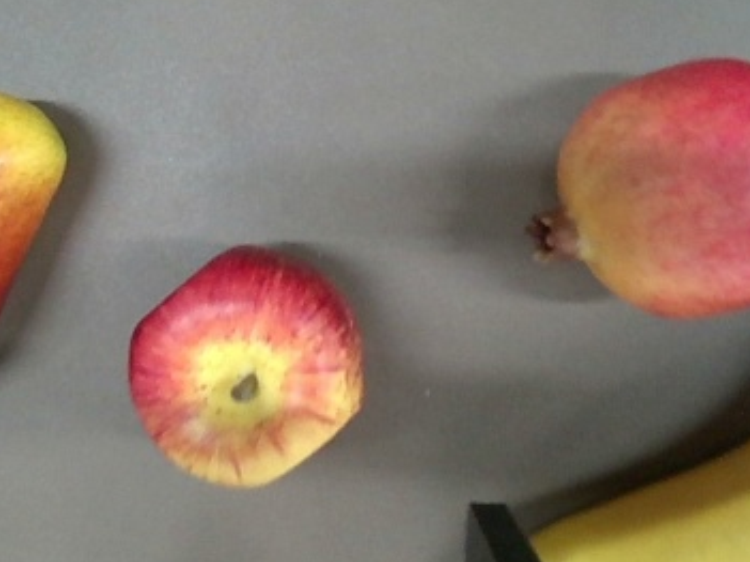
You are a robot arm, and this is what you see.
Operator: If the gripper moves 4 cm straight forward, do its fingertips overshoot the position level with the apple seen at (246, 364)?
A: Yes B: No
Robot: B
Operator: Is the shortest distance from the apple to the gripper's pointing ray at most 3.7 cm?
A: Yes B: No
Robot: A
